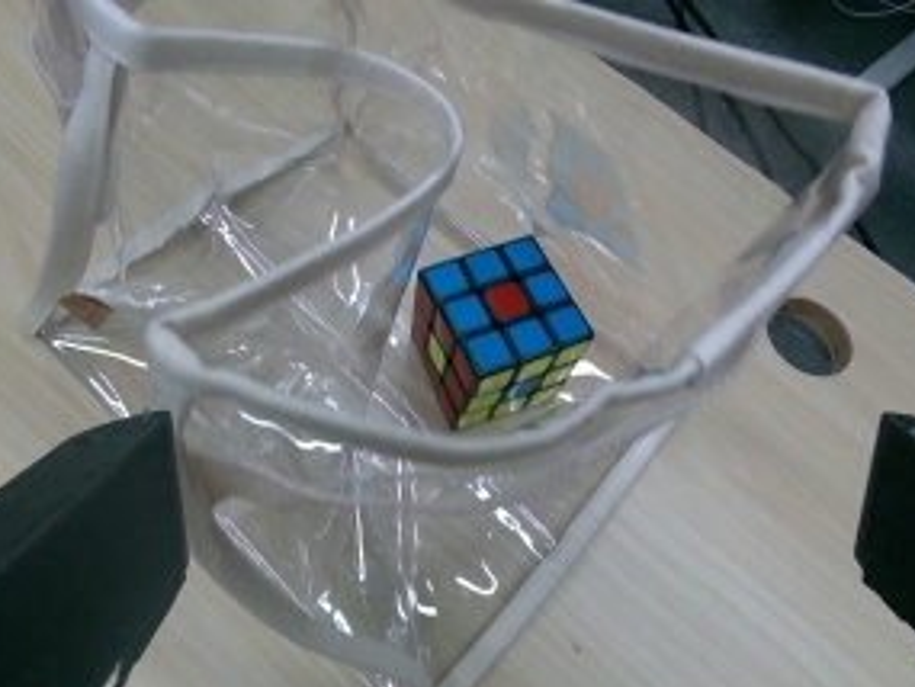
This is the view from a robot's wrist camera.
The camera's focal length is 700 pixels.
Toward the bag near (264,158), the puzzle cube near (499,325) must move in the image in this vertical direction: up.
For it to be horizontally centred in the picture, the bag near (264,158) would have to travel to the right.
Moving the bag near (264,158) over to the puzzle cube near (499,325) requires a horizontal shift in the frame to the right.
